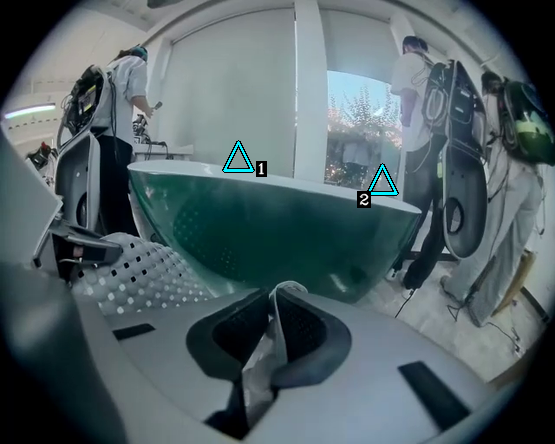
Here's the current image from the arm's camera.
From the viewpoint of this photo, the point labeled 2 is 99.5 cm away.
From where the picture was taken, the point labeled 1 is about 97.5 cm away.
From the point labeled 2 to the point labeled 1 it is 132.1 cm.
